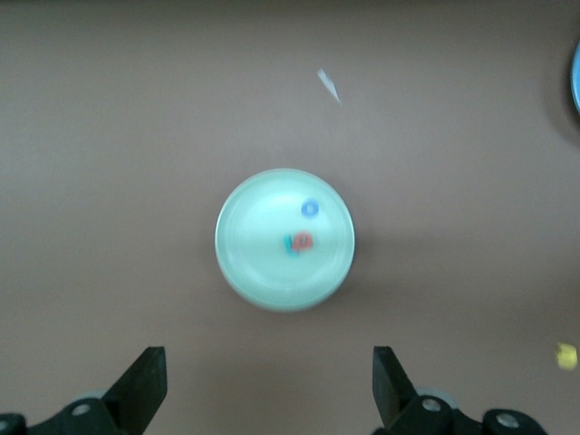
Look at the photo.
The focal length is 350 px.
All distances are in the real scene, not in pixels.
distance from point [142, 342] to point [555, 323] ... 625 millimeters
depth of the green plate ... 520 millimeters
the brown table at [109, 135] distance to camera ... 521 millimeters
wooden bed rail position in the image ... No wooden bed rail in view
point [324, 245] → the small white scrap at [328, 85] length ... 226 millimeters
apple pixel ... No apple in this image
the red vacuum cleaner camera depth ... Not in view
